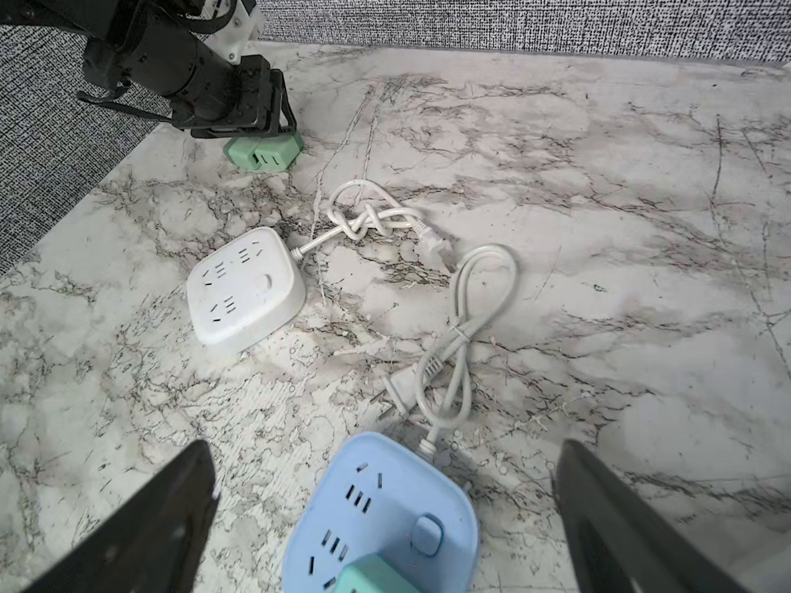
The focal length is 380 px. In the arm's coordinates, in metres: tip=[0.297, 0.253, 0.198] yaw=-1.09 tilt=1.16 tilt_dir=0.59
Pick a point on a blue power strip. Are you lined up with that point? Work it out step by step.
Blue power strip: pixel (391, 507)
Going straight down, the gripper lands at: (462, 532)
Error right in the image ≈ -0.040 m
Error up in the image ≈ 0.012 m
Image right, in the arm's axes = (cos(yaw), sin(yaw)) = (cos(-1.09), sin(-1.09)) = (0.462, -0.887)
Image up, in the arm's axes = (-sin(yaw), cos(yaw)) = (0.887, 0.462)
Move = error right × image right + error up × image up = -0.040 × (0.462, -0.887) + 0.012 × (0.887, 0.462) = (-0.008, 0.041) m
Target = tip + move = (0.297, 0.253) + (-0.008, 0.041) = (0.289, 0.294) m
Length of the move = √((-0.008)² + 0.041²) = 0.042 m
Lined up (within 0.02 m)? 0.042 ≥ 0.02, so no
